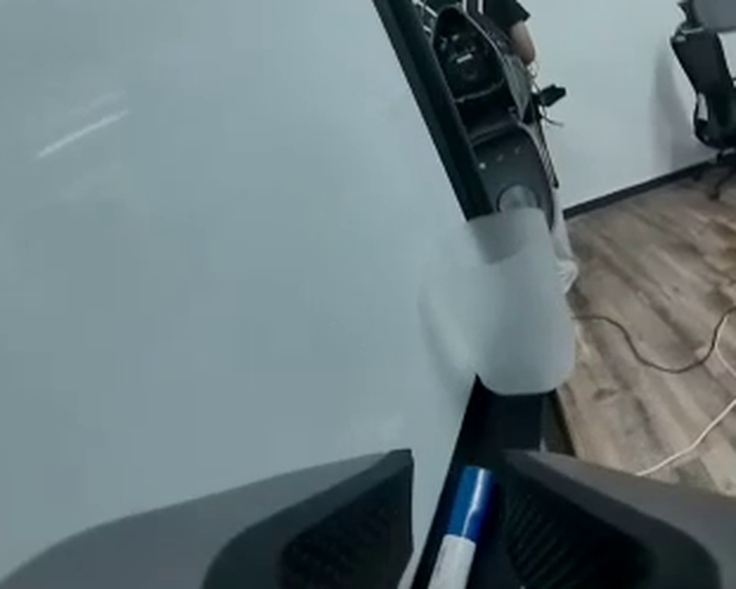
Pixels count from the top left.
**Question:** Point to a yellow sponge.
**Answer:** Not in the image

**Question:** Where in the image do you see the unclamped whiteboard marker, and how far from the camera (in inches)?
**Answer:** (446, 583), 5.5 inches

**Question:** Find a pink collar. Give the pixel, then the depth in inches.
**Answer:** Not in view

